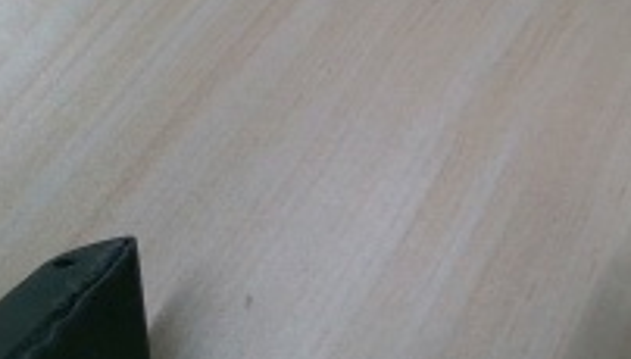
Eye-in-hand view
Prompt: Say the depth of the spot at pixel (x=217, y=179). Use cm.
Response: 12.1 cm

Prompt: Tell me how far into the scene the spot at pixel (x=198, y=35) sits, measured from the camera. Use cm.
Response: 14.0 cm

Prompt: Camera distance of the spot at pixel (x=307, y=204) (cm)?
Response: 11.8 cm

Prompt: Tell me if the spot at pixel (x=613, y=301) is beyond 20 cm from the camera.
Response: Nope

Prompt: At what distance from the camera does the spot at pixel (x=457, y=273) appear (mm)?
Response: 109 mm

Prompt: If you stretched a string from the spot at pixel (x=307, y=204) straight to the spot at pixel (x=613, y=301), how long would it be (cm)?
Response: 5.3 cm

